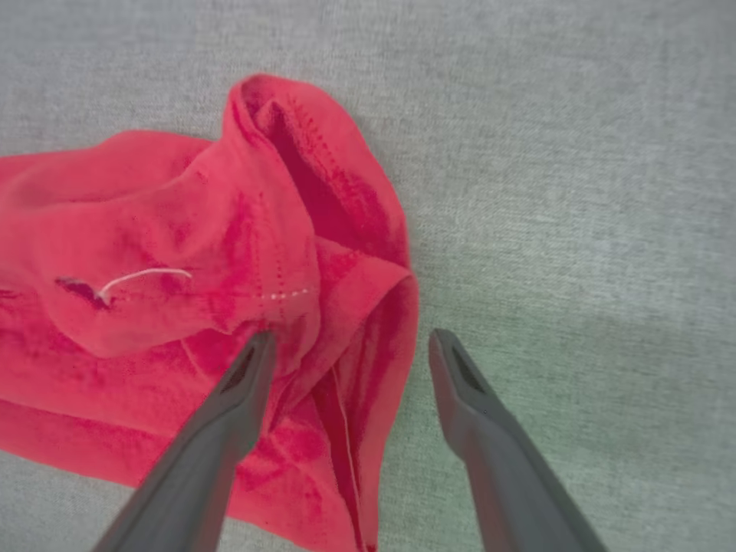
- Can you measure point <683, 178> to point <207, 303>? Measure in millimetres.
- 145 mm
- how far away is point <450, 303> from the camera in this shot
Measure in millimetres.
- Looks like 123 mm.
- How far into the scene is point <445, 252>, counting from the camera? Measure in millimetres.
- Depth: 124 mm.
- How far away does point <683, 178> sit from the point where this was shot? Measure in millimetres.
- About 119 mm.
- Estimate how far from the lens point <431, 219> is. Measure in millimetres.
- 125 mm or so.
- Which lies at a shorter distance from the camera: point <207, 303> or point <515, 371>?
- Point <207, 303> is nearer the lens.
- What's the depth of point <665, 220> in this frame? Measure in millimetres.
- About 119 mm.
